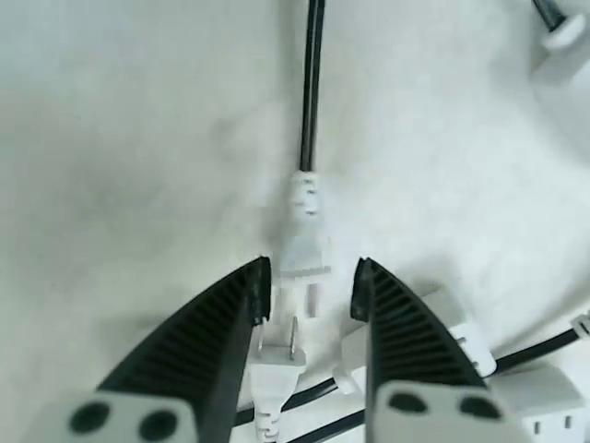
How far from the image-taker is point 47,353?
0.575ft

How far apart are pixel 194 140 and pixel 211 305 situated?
0.209 ft

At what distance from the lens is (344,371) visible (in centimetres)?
17.7

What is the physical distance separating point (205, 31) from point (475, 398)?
0.124m

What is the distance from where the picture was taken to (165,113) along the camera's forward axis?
0.468 feet

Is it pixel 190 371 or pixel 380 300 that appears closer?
pixel 190 371

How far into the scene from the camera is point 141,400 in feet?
0.246

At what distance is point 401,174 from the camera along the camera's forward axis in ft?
0.494

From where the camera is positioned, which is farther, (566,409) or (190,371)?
(566,409)

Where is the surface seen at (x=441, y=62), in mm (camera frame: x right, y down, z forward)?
(49, -50, 138)

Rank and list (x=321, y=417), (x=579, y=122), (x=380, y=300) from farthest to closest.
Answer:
(x=321, y=417) > (x=579, y=122) > (x=380, y=300)

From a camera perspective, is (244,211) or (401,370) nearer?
(401,370)

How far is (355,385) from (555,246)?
9.6 cm

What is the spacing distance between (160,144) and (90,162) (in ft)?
0.085

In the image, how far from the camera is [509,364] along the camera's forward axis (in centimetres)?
17.3

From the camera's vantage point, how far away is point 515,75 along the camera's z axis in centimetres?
13.9

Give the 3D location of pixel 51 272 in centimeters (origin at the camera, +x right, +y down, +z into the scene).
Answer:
(-9.2, 2.2, 16.2)

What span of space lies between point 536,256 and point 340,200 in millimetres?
79

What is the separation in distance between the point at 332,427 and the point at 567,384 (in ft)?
0.320

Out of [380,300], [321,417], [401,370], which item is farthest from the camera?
[321,417]

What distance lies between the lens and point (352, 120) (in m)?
0.144

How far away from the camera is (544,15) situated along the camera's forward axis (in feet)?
0.432

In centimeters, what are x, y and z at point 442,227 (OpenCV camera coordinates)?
(5.7, 0.5, 15.7)
